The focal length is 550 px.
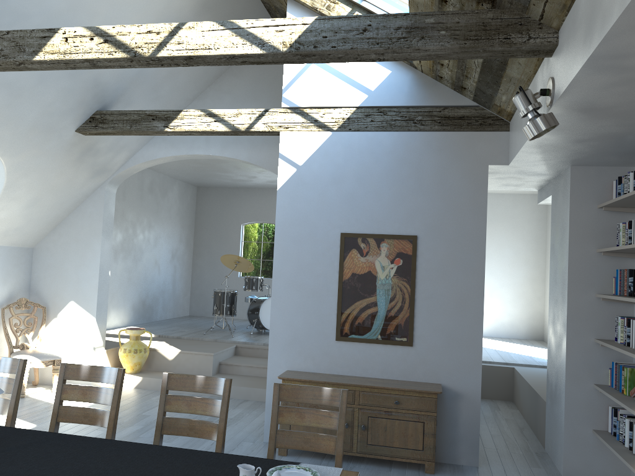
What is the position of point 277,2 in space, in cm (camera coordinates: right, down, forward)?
(-44, -259, 603)

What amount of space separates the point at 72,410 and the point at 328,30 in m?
2.99

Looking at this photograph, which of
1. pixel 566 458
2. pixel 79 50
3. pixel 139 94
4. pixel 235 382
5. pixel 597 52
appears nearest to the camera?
pixel 597 52

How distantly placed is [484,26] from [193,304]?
33.8 ft

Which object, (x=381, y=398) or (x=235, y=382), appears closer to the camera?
(x=381, y=398)

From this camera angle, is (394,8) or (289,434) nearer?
(289,434)

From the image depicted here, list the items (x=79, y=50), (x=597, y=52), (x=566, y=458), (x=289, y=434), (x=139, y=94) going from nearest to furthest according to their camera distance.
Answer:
(x=597, y=52)
(x=289, y=434)
(x=79, y=50)
(x=566, y=458)
(x=139, y=94)

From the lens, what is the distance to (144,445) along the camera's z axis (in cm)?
291

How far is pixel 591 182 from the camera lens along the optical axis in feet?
16.3

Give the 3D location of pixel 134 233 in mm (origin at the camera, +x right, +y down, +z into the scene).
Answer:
(-3339, -85, 10054)

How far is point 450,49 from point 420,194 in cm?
204

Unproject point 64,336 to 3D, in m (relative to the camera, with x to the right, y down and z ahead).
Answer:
(-3.36, 1.32, 7.31)

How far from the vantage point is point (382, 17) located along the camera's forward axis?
3419 millimetres

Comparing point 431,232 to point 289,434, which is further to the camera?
point 431,232

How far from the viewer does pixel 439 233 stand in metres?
5.19

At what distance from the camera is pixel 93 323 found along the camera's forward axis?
7242mm

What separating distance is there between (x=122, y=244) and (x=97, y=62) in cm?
622

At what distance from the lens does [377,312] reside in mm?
5253

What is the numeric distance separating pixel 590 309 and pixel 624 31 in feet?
10.6

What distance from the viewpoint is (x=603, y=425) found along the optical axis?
4.81 meters

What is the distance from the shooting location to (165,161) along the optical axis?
7.41 meters

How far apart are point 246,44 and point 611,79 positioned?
2161 millimetres

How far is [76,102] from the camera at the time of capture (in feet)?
18.7
